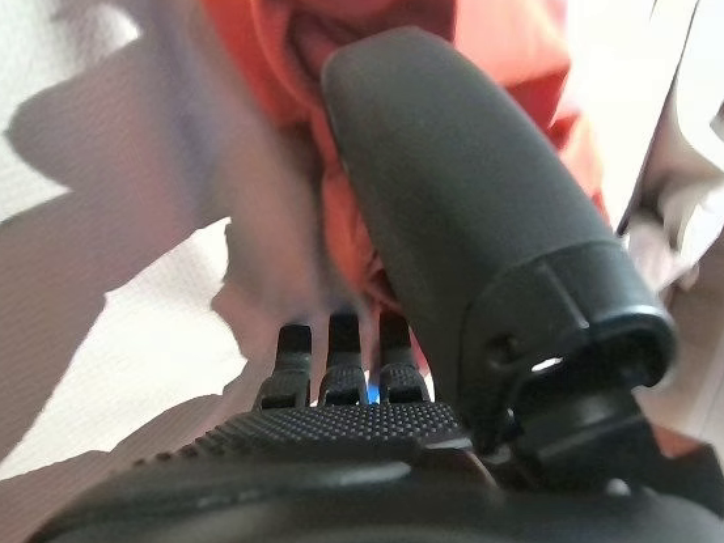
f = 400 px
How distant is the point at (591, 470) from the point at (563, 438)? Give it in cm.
0.5 centimetres
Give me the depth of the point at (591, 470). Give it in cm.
5.1 centimetres
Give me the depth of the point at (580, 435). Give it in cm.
5.2 centimetres
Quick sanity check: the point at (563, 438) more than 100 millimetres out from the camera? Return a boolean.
False
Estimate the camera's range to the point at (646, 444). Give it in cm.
5.1 centimetres
